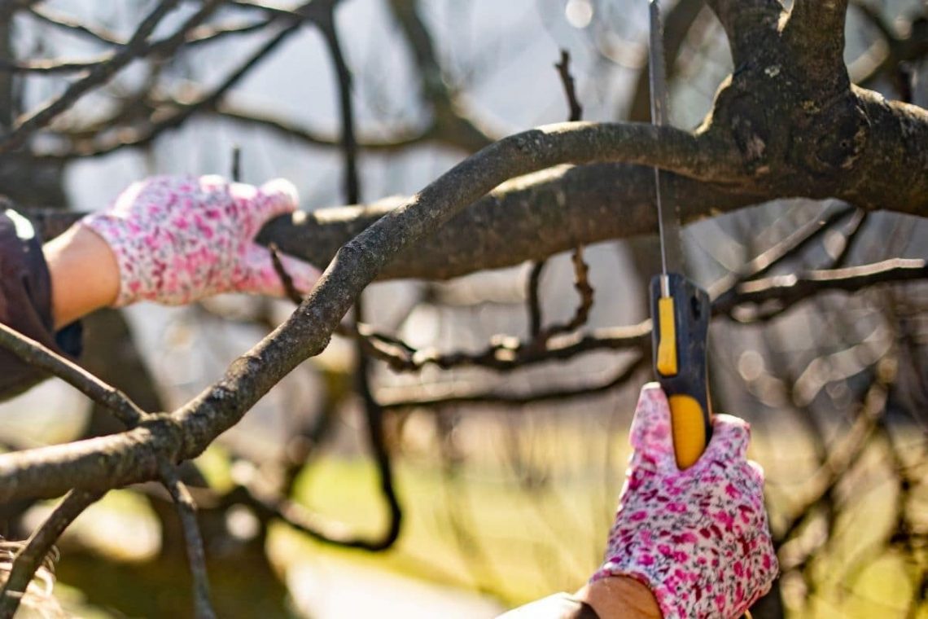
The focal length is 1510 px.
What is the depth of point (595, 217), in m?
1.11
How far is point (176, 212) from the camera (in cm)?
112.0
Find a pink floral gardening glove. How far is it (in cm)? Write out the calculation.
Pixel: (197, 239)
Edge pixels: (81, 221), (317, 269)
Apparent span = √((317 − 81)² + (269 − 221)²) = 241 px
Actual span ≈ 18.0 cm
Depth = focal length × actual span / apparent span = 1510 × 18.0 / 241 = 112.8 cm
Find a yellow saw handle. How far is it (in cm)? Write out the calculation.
Pixel: (682, 360)
Edge pixels: (675, 273), (691, 464)
Apparent span = √((691 − 675)² + (464 − 273)²) = 192 px
Actual span ≈ 12.7 cm
Depth = focal length × actual span / apparent span = 1510 × 12.7 / 192 = 99.9 cm
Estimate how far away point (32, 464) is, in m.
0.69
